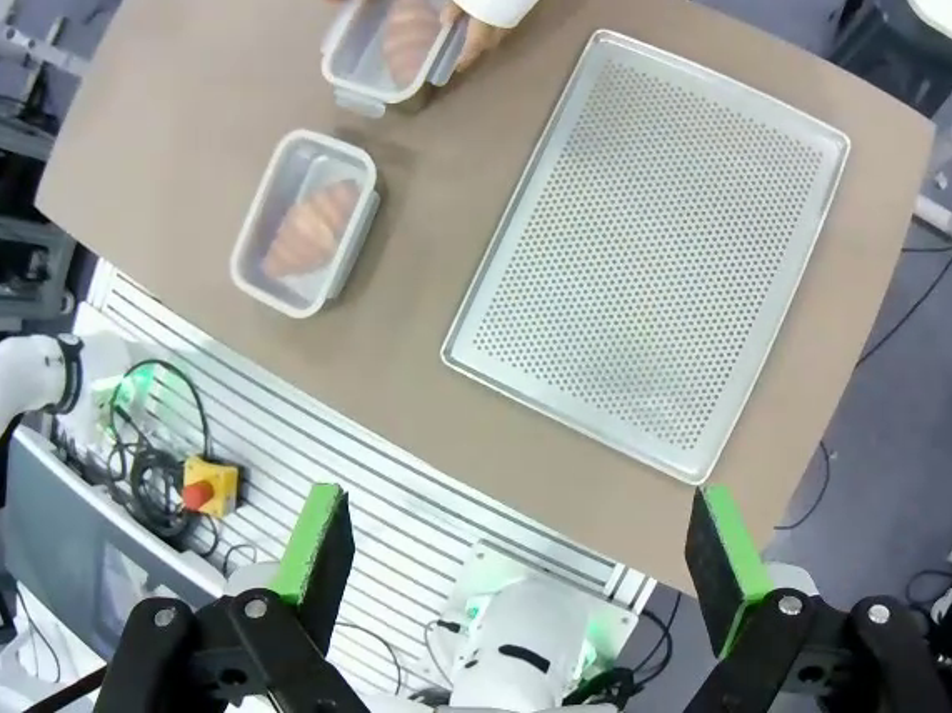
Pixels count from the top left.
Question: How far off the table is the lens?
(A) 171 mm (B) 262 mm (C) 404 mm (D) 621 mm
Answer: (D) 621 mm

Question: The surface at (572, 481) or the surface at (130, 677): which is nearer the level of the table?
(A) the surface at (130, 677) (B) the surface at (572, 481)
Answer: (B) the surface at (572, 481)

